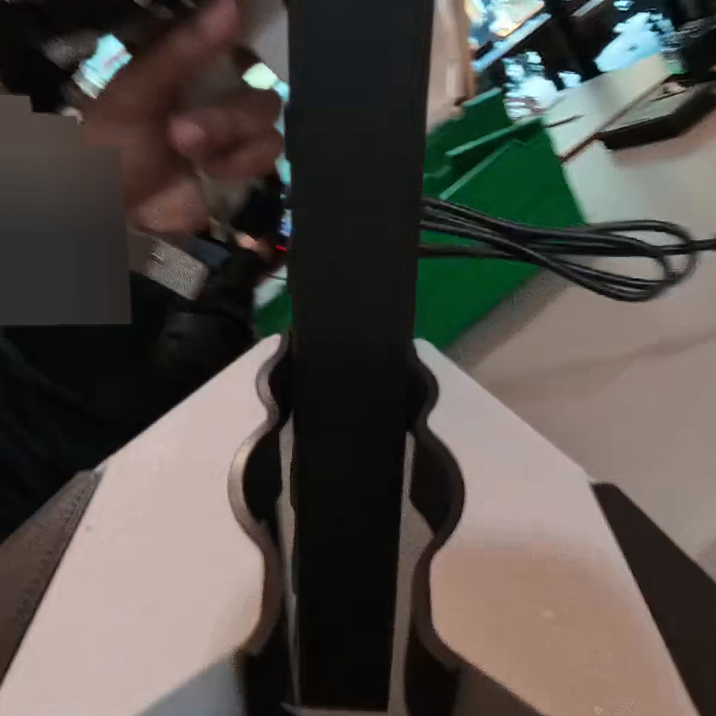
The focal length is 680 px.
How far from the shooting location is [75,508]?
86 millimetres

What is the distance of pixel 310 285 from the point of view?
0.110m

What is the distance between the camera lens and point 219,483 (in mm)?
91

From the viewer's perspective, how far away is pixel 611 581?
77 mm

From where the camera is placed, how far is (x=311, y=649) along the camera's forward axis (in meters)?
0.128

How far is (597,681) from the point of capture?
0.066 m

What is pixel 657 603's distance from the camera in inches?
2.93
